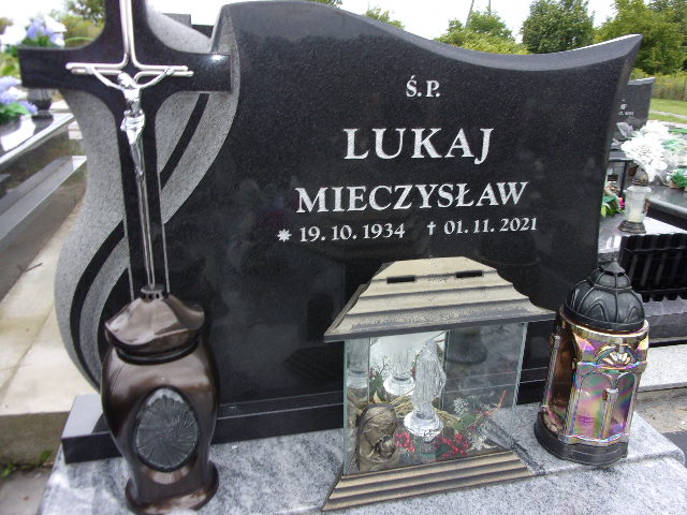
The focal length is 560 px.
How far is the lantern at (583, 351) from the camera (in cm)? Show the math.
Endpoints: (616, 260), (576, 462)
Physical span ≈ 33.5 cm
Span in the image = sqrt((616 - 576)^2 + (462 - 260)^2) = 206 px
Distance from the camera = focal length * physical span / span in the image = 560 * 33.5 / 206 = 91.1 cm
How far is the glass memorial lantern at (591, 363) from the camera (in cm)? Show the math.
Endpoints: (617, 262), (576, 463)
Physical span ≈ 33.5 cm
Span in the image = sqrt((617 - 576)^2 + (463 - 262)^2) = 205 px
Distance from the camera = focal length * physical span / span in the image = 560 * 33.5 / 205 = 91.5 cm
